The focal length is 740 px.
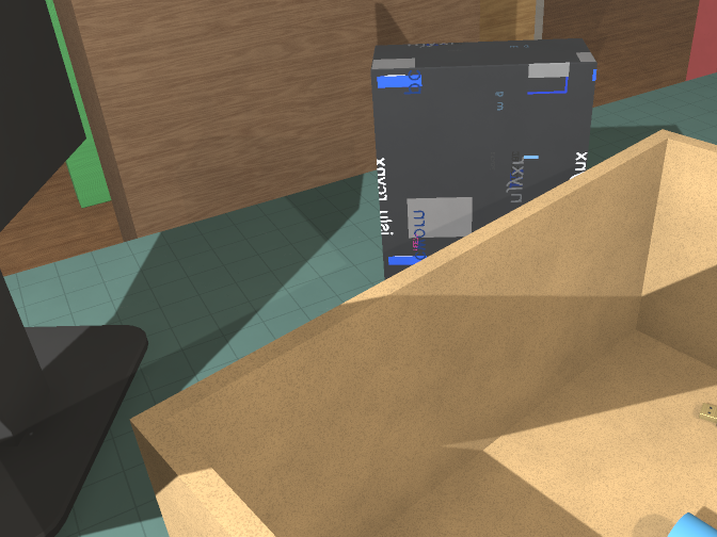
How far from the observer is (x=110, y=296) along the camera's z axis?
0.689 metres

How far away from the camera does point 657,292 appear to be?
554 millimetres

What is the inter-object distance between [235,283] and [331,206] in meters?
0.164

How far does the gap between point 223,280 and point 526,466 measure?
343mm

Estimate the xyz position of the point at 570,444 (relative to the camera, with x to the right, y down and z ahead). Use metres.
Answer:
(0.143, 0.119, 0.492)

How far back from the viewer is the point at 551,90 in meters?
0.527

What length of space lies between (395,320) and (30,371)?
1.007ft

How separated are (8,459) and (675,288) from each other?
0.489 m

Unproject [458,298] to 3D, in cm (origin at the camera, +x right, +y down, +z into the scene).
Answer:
(5.5, 1.7, 40.6)

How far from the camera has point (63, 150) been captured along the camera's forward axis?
0.655 m

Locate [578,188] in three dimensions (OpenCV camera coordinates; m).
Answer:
(0.135, -0.049, 0.444)

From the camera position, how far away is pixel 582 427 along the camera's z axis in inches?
19.82

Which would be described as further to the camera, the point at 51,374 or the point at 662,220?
the point at 51,374

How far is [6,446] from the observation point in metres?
0.525

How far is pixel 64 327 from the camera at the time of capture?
0.637 m

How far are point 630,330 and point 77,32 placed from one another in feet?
3.630

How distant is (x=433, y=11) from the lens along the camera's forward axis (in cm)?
154.8

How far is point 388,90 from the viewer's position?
0.537m

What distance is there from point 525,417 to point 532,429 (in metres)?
0.013
